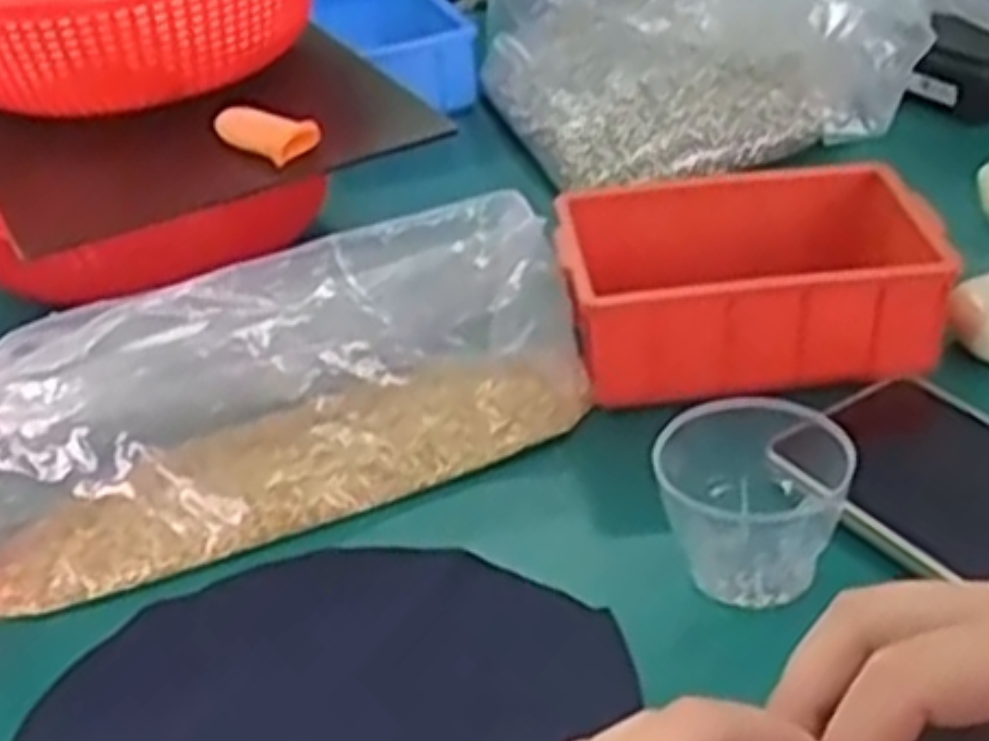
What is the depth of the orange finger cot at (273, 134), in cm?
61.5
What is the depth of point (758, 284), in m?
0.557
